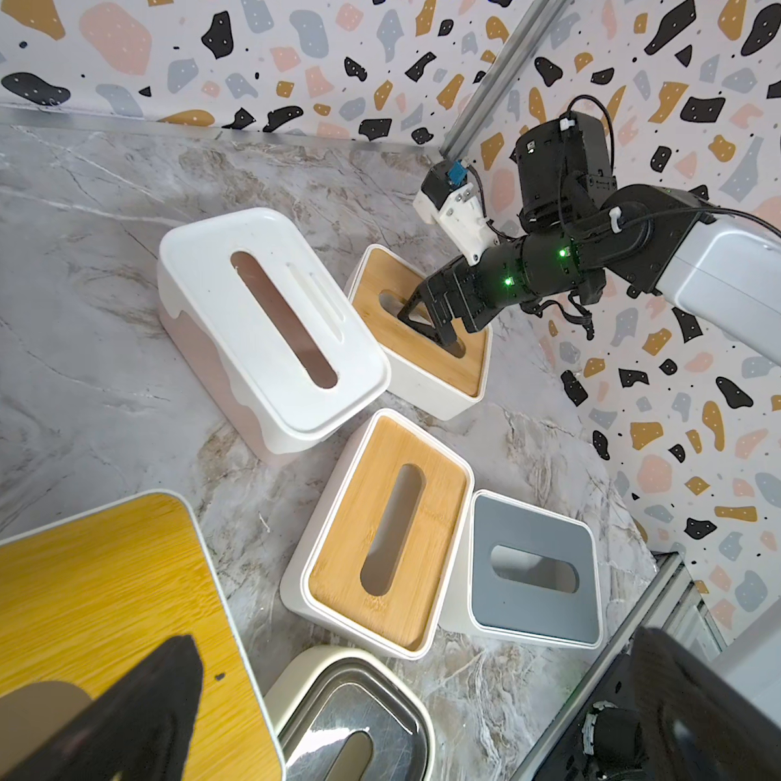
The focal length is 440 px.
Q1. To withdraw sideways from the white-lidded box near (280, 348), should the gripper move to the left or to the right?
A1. right

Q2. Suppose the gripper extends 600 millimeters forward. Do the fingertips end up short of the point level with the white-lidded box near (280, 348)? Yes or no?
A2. No

